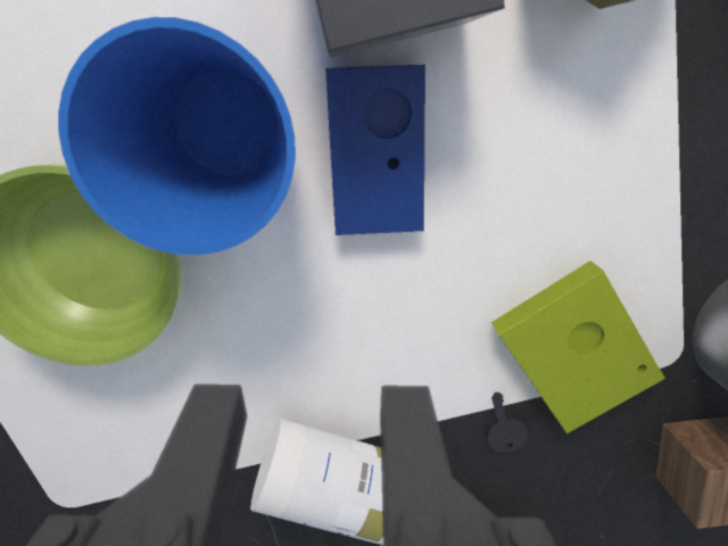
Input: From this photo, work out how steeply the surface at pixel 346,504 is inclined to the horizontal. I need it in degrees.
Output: 21°
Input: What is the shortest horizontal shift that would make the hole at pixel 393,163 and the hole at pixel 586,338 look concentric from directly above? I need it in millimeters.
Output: 146 mm
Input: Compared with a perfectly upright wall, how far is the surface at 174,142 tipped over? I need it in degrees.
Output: 10°
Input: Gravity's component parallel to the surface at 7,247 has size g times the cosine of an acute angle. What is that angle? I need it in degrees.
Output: 39°
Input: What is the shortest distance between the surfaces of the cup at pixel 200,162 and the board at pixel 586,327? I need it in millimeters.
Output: 147 mm
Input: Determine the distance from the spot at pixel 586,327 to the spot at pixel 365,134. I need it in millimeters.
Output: 162 mm
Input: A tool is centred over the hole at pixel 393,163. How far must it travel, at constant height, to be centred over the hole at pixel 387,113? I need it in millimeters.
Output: 23 mm
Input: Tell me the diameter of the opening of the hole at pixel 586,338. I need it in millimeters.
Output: 21 mm
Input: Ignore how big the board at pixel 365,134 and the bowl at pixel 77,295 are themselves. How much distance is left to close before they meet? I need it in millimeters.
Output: 76 mm
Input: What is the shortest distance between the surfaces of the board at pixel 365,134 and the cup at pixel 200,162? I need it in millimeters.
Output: 19 mm
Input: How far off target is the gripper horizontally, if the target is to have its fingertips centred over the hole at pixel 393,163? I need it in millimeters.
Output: 38 mm
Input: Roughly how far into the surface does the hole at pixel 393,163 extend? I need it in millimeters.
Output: 9 mm
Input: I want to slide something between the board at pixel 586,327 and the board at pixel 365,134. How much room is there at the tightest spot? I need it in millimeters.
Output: 74 mm
